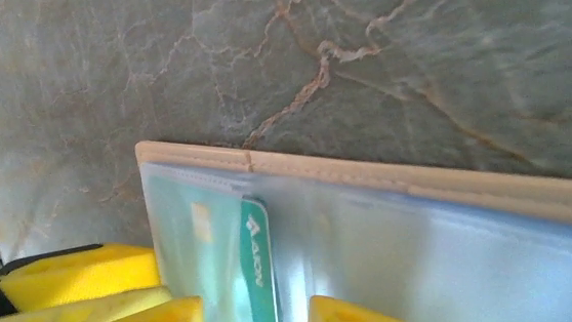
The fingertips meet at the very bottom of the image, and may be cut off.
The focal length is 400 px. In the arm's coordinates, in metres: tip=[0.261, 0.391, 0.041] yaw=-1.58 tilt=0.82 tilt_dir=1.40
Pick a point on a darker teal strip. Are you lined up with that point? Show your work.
Darker teal strip: pixel (258, 271)
Spot straight below the gripper: (296, 290)
Offset right in the picture ≈ -0.011 m
Offset up in the picture ≈ 0.002 m
Picture right, in the arm's axes = (cos(yaw), sin(yaw)) = (cos(-1.58), sin(-1.58)) = (-0.009, -1.000)
Picture up, in the arm's axes = (-sin(yaw), cos(yaw)) = (1.000, -0.009)
Move = offset right × picture right + offset up × picture up = -0.011 × (-0.009, -1.000) + 0.002 × (1.000, -0.009) = (0.002, 0.011) m
Goal = tip + move = (0.261, 0.391) + (0.002, 0.011) = (0.263, 0.402) m
Distance to move = √(0.002² + 0.011²) = 0.011 m
Lined up (within 0.02 m)? 0.011 < 0.02, so yes
